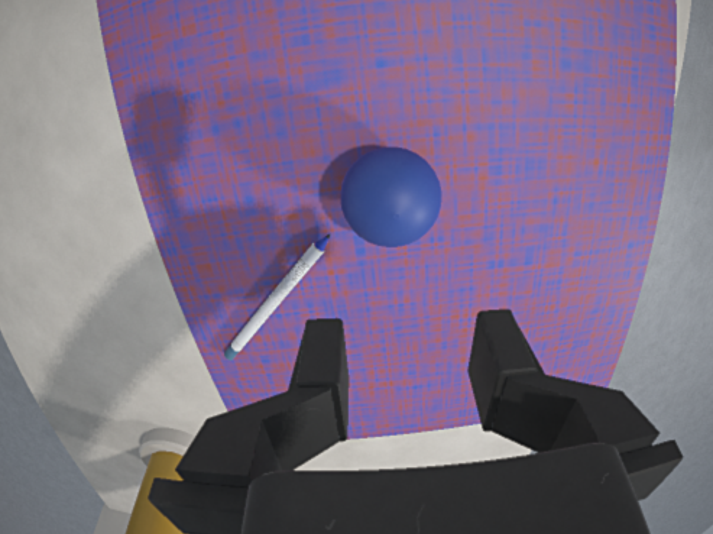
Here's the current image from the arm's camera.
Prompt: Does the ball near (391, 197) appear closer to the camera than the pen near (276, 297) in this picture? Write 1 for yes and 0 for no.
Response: 1

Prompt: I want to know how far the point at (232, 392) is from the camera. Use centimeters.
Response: 34.3 cm

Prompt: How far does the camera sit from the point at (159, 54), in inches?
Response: 8.0 in

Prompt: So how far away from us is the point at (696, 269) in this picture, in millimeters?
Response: 996 mm

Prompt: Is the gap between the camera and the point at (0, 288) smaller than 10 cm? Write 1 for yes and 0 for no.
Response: 0

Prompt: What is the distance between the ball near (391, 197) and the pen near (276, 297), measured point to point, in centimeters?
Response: 12.4 cm

